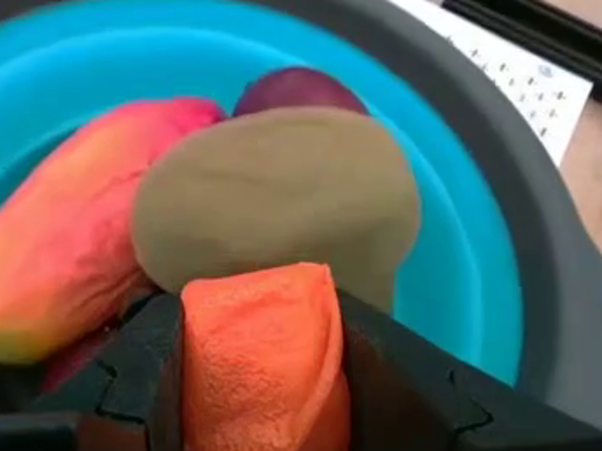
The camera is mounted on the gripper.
Which is further off, the spot at 482,124 or the spot at 375,142? The spot at 482,124, by depth.
Estimate depth: the spot at 436,301. Approximately 17.9 cm.
Depth of the spot at 49,226 from the viewer? Its depth is about 14.5 cm.
In this picture, how far from the camera is the spot at 567,235? Close to 15.6 cm.
Looking at this photo, what's the depth of the spot at 55,114? It's roughly 18.4 cm from the lens.
how far apart the spot at 375,142 and the spot at 389,18 Approximately 7.4 cm.
Estimate depth: the spot at 389,18. About 19.0 cm.
